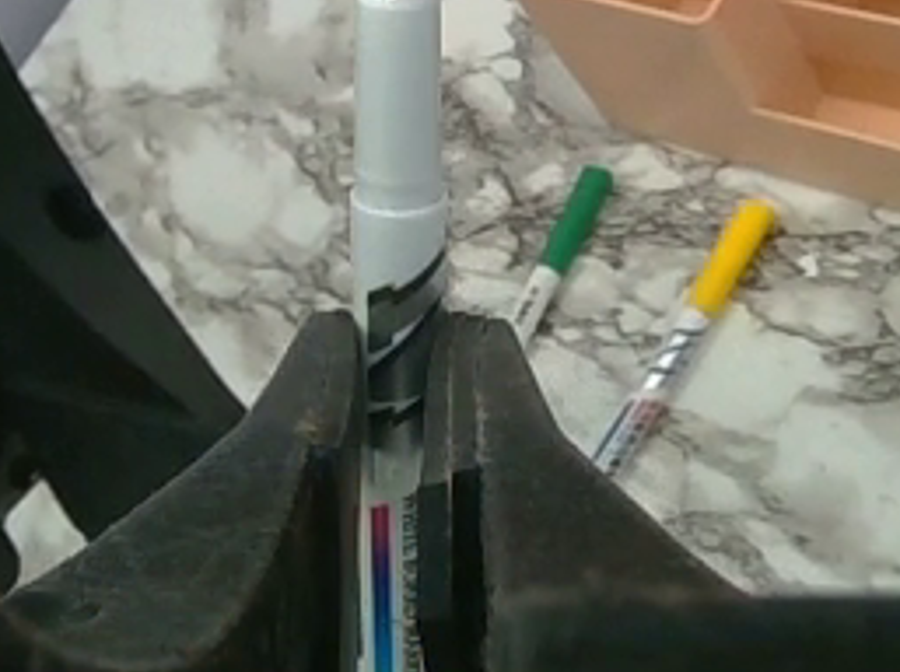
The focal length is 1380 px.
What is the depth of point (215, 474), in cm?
9.8
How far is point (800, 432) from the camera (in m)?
0.413
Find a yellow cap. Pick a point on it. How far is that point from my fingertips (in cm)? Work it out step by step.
Where the fingertips would meet: at (409, 340), depth ≈ 14.9 cm
Yellow cap: at (751, 225), depth ≈ 44.8 cm
Ahead = object depth - fingertip depth = 44.8 - 14.9 = 29.9 cm
Right of the fingertips ≈ 9.7 cm
Down from the fingertips ≈ 0.0 cm
Straight-line distance = sqrt(ahead^2 + right^2 + down^2) = sqrt(29.9^2 + 9.7^2 + 0.0^2) = 31.4 cm
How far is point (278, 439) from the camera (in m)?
0.105
